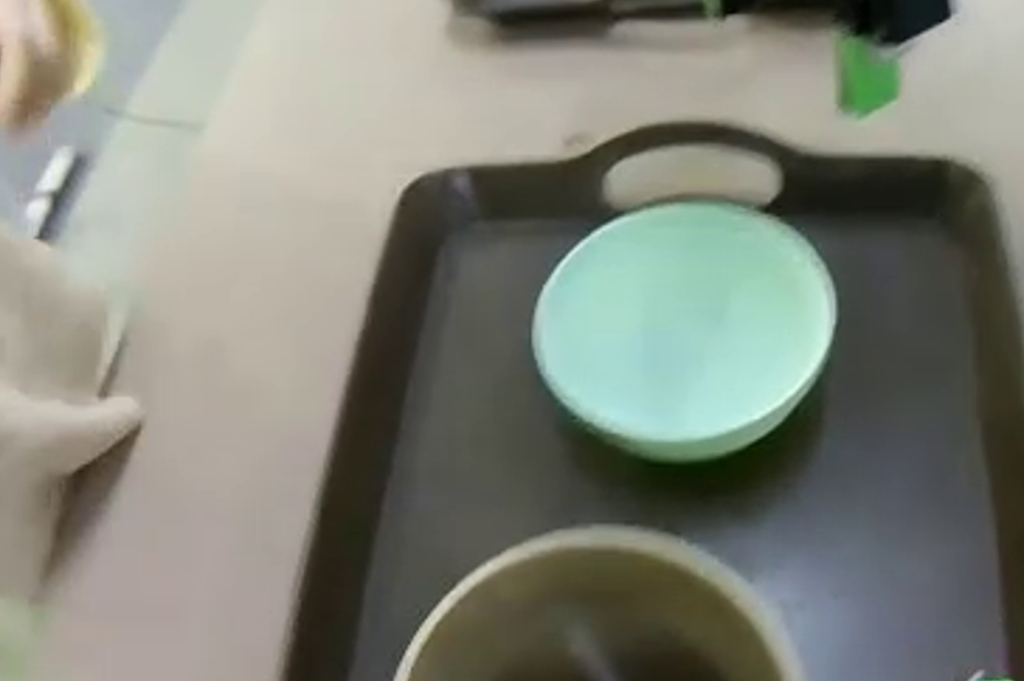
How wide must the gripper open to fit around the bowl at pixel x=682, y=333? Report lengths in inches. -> My estimate is 4.5 inches.
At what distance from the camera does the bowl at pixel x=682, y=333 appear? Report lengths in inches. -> Approximately 15.3 inches.
